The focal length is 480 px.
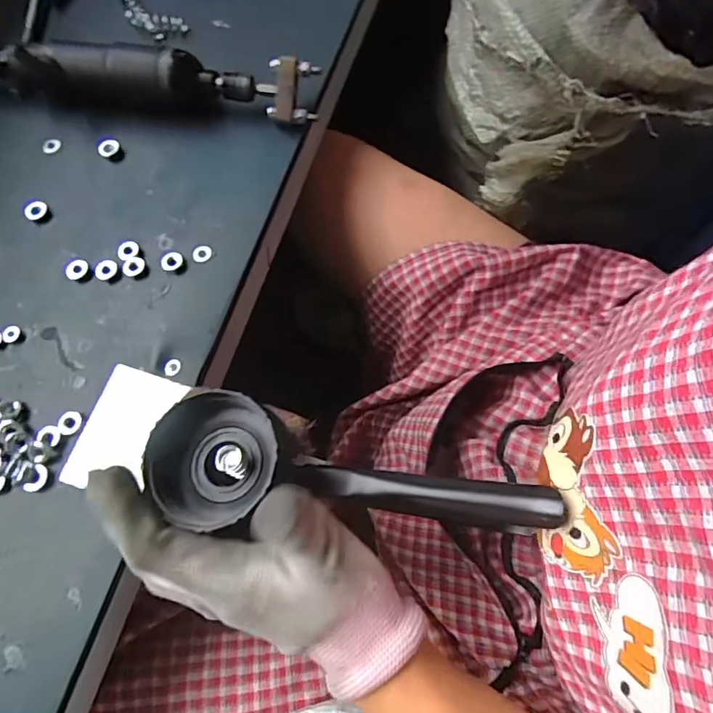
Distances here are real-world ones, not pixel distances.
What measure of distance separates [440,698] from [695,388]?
17.0cm

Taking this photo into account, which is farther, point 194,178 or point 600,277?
point 600,277

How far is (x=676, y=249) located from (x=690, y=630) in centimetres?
58.8

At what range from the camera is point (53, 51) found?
350 mm

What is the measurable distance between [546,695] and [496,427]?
0.535 ft

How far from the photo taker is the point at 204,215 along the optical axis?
1.140ft

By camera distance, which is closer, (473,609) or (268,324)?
(473,609)

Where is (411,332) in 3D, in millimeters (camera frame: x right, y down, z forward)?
(48, -21, 427)

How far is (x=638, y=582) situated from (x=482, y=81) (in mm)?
423

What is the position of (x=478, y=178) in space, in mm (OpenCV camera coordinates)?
(138, -200, 543)

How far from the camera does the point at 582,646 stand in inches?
8.61

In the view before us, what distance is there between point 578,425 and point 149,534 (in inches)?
7.59

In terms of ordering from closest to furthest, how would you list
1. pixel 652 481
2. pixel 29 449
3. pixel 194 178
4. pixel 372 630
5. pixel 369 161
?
pixel 652 481
pixel 372 630
pixel 29 449
pixel 194 178
pixel 369 161

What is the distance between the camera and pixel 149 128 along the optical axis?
372 millimetres

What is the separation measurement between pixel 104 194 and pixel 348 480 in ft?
0.897

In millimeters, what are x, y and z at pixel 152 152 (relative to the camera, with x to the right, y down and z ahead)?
(-156, -156, 368)

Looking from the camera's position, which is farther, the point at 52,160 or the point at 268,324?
the point at 268,324

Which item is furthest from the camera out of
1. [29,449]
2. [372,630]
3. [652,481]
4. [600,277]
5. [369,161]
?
[369,161]

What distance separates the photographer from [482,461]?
1.059ft

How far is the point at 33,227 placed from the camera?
349 millimetres

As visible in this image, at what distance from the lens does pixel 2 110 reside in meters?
0.391

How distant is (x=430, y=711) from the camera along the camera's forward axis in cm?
21.4

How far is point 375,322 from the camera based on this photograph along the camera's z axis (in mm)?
460
